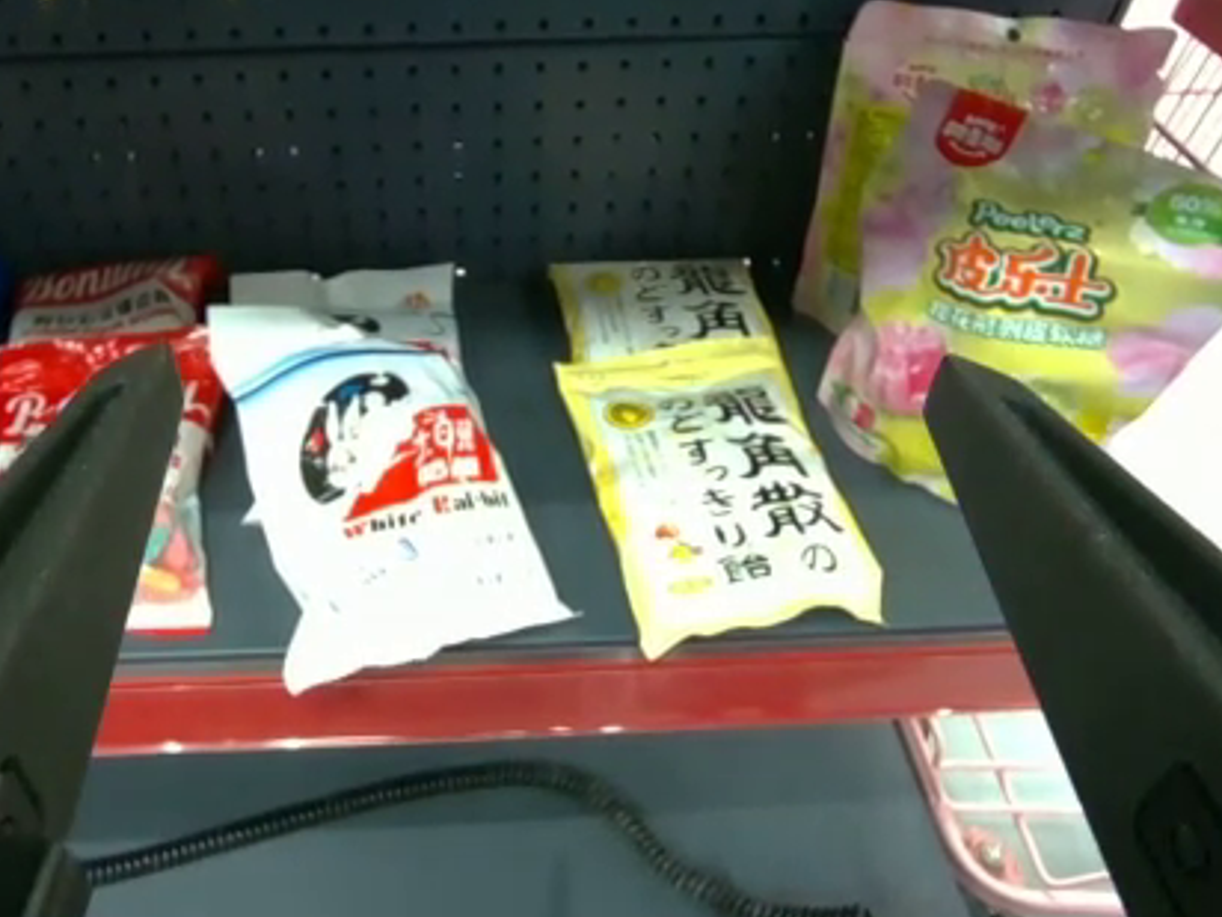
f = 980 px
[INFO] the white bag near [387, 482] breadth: 11.7 cm
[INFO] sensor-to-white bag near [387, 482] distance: 46.9 cm
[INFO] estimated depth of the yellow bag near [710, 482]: 50.1 cm
